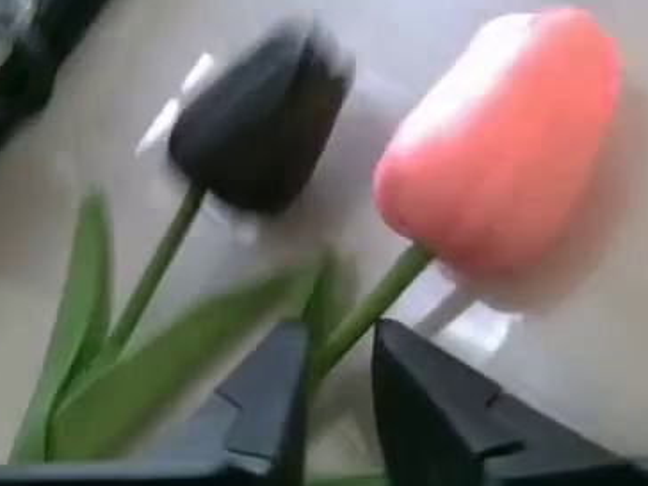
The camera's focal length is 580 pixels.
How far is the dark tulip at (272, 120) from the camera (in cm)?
12.7
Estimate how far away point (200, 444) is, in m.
0.061
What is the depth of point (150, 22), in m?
0.184
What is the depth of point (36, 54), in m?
0.208
